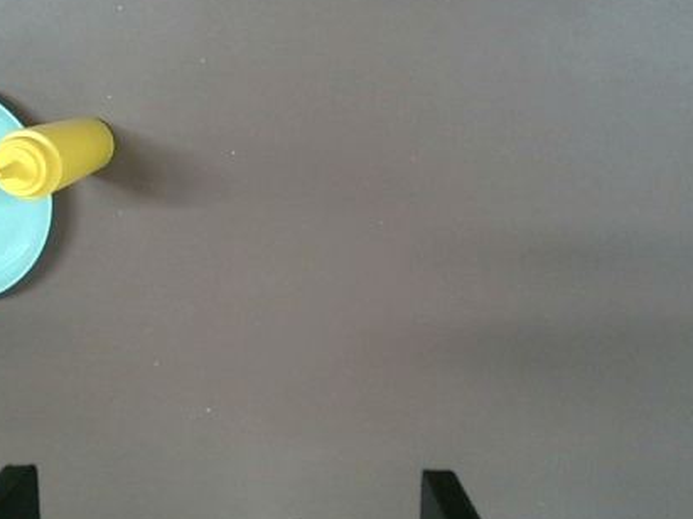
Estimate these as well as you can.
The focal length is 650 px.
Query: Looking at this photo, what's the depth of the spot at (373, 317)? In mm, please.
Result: 596 millimetres
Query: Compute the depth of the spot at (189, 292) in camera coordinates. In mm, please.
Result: 581 millimetres
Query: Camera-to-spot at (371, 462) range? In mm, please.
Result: 636 millimetres
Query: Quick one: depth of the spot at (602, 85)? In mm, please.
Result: 553 millimetres
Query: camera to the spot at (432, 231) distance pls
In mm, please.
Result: 578 millimetres
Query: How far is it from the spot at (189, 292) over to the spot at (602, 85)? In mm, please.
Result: 392 millimetres
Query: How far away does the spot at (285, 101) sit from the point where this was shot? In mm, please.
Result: 541 millimetres
